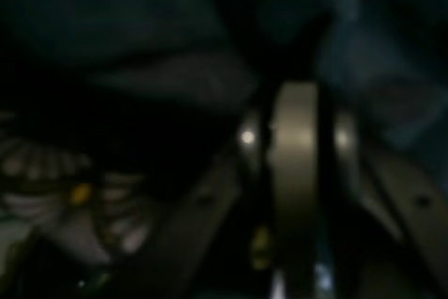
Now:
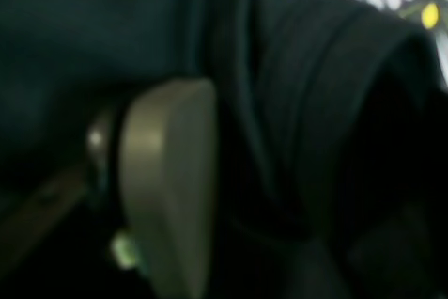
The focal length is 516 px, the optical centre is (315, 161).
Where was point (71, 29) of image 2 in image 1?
out of view
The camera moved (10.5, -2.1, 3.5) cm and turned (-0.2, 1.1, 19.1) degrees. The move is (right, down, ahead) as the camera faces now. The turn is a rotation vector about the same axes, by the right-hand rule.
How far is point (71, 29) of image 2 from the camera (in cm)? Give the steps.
Match in image 1: out of view, so can't triangulate
Estimated depth: about 9.9 cm
